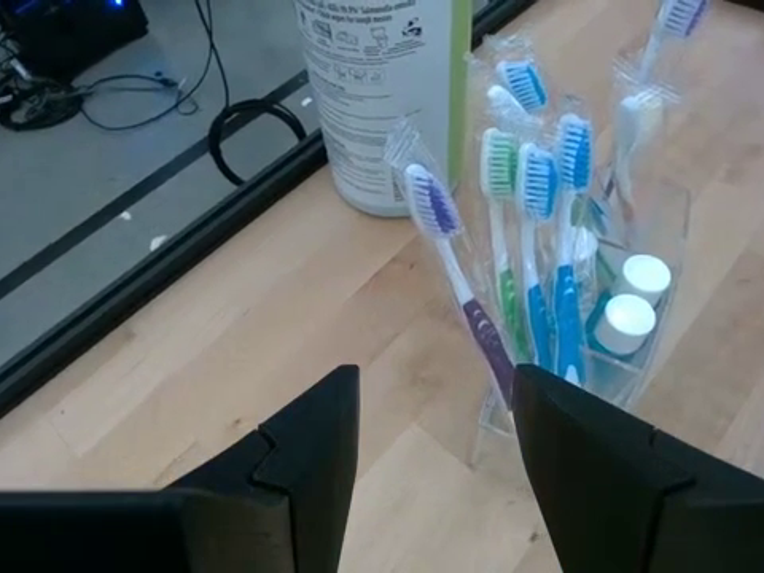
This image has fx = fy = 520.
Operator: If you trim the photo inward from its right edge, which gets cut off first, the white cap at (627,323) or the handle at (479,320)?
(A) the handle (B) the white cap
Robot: (B) the white cap
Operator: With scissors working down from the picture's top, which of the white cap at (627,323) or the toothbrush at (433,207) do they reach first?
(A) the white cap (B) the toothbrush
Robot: (B) the toothbrush
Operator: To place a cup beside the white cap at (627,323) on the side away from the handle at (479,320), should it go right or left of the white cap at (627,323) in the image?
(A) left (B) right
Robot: (B) right
